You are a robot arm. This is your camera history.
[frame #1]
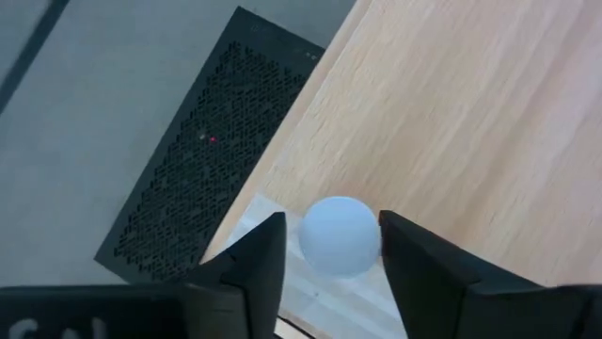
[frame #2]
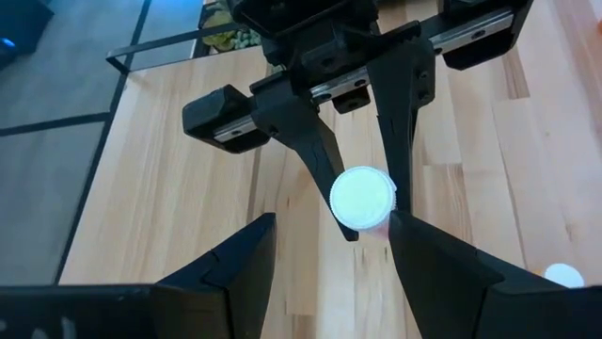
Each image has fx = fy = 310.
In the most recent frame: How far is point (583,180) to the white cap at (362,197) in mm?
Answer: approximately 336 mm
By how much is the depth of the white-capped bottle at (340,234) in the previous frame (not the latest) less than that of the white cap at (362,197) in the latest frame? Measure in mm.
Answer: 32 mm
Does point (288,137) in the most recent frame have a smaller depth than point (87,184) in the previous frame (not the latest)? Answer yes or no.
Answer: yes
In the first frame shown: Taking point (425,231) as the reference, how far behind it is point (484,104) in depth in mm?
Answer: approximately 66 mm
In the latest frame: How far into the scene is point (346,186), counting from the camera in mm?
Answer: approximately 130 mm
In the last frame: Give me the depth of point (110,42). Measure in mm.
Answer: approximately 2247 mm
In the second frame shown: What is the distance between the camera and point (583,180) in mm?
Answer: approximately 321 mm
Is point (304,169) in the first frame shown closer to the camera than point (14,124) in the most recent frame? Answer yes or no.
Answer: yes
